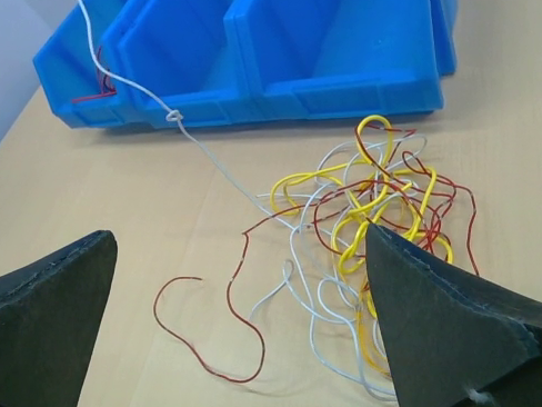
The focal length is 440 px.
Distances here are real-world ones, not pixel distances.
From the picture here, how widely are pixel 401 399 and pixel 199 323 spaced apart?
0.245m

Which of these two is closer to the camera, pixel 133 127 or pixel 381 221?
pixel 381 221

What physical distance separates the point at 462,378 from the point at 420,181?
0.835 ft

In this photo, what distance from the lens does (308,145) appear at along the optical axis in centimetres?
39.3

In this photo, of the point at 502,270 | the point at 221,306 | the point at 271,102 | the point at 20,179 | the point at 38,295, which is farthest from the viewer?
the point at 20,179

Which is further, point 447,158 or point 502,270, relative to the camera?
point 447,158

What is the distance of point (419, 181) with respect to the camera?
12.68 inches

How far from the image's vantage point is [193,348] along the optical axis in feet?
1.090

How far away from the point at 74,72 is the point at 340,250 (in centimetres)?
41.6

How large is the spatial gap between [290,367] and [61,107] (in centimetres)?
41.6

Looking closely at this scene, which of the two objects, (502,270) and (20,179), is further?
(20,179)

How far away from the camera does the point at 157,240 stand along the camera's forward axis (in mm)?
414

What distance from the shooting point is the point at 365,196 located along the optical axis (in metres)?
0.336

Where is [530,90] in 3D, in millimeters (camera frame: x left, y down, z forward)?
(-189, -83, 321)

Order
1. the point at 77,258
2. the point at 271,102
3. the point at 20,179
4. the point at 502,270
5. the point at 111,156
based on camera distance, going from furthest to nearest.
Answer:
the point at 20,179 > the point at 111,156 > the point at 271,102 > the point at 502,270 > the point at 77,258

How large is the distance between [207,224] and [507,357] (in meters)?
0.341

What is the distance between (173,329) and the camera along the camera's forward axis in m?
0.350

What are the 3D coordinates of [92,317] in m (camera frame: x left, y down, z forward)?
(0.052, 0.033, 0.128)

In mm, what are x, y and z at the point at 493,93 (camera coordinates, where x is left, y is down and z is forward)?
(-169, -83, 334)

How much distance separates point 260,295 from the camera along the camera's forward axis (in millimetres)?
332

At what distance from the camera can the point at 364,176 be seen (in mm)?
347

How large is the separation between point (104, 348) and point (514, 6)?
45.5cm

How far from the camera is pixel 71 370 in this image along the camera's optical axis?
0.114 m
